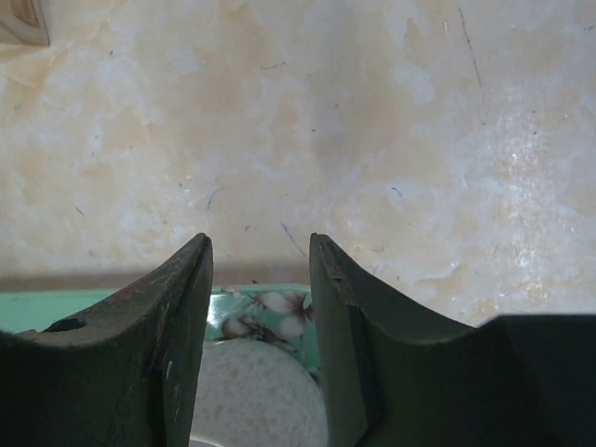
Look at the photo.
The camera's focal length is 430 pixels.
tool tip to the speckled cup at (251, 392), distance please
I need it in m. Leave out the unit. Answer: 0.102
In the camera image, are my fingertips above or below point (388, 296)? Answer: above
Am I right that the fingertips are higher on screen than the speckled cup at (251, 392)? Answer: yes
